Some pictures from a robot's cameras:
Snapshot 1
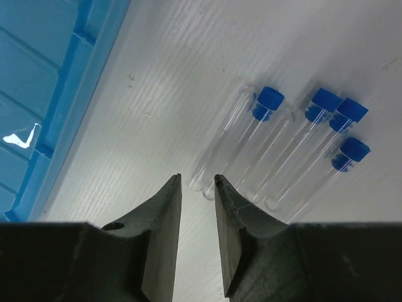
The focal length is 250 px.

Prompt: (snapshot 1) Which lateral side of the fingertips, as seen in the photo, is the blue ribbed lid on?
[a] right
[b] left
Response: a

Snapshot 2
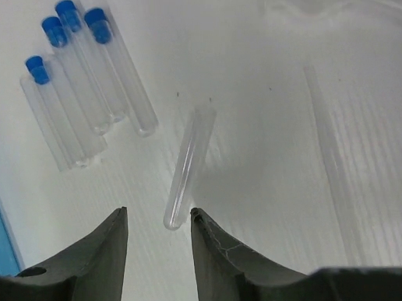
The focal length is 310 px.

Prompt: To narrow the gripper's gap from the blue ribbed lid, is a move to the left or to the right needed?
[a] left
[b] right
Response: a

